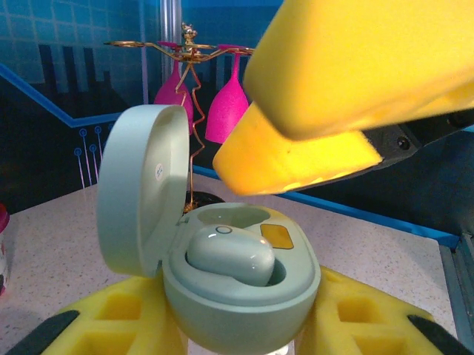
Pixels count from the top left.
Operator: how long the earbud at (229, 254) is? Tell me briefly.
Robot: Probably 2.1 centimeters.
Operator: Say the depth of the mint case at (237, 314). Tell me briefly.
Robot: Close to 5.6 centimeters.
Operator: I want to know how far the earbud at (229, 254) is from the camera. Tell me briefly.
Robot: That's 6.4 centimeters.
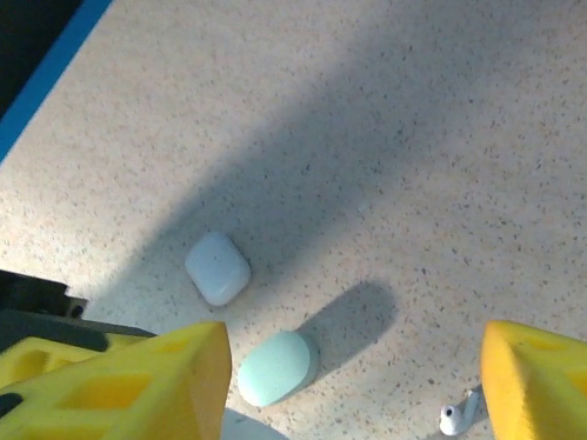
Operator: Say the depth of the pale case at (218, 266). Tell me briefly.
Robot: Close to 37.4 centimeters.
Operator: I want to know how far the mint case at (273, 367) is from the camera. Tell me briefly.
Robot: That's 32.1 centimeters.
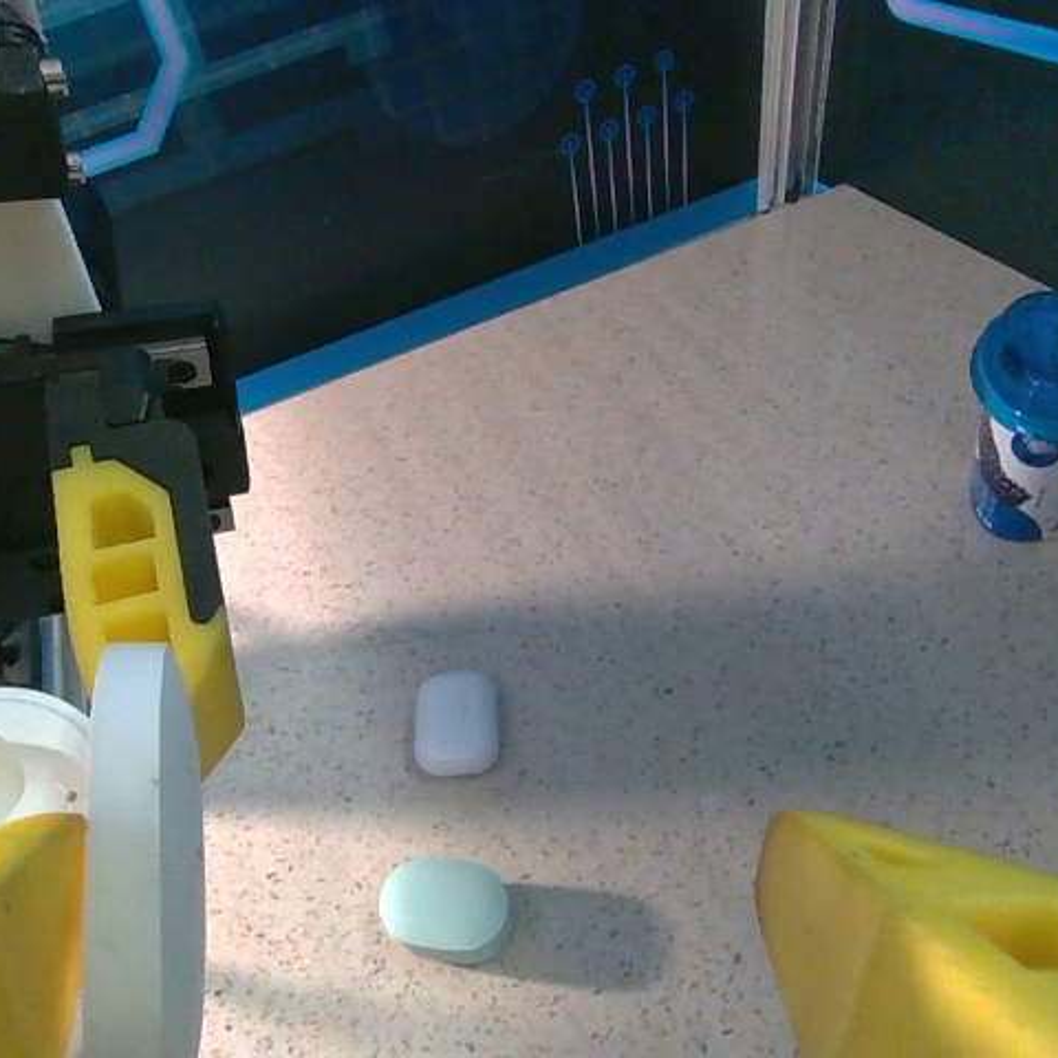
Operator: Say the depth of the blue cup at (1045, 419). Tell me briefly.
Robot: Close to 40.6 centimeters.
Operator: I want to know how far the closed white case at (457, 721) is from the camera. Tell me briefly.
Robot: That's 45.3 centimeters.
